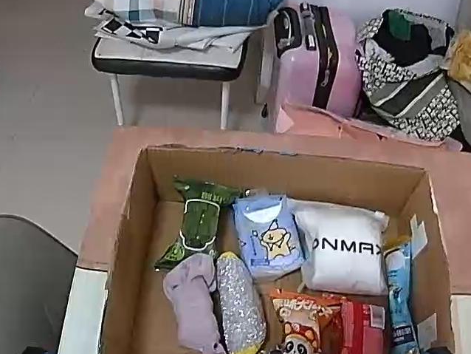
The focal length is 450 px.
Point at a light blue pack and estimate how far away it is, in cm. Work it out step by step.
Position in the image: (266, 237)
Edge pixels: (257, 193), (278, 277)
Span in pixels = √((278 - 257)² + (277 - 193)²) = 87 px
Physical span ≈ 10.5 cm
Depth = focal length × physical span / span in pixels = 450 × 10.5 / 87 = 54.3 cm
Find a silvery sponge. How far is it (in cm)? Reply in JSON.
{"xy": [241, 307], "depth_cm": 47.6}
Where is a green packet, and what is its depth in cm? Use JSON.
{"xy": [198, 216], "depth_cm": 51.5}
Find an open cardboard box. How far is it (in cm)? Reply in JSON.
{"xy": [119, 234], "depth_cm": 44.2}
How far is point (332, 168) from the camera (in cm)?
51.3
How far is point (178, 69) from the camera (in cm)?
118.1
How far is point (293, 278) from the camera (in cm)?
53.5
